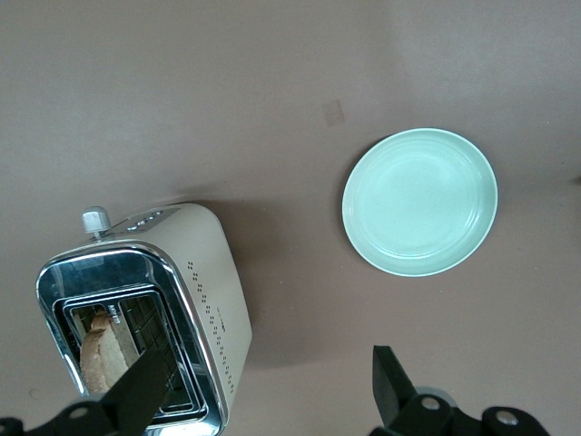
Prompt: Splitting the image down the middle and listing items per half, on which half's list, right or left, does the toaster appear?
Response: Left.

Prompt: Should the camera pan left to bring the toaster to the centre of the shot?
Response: Yes.

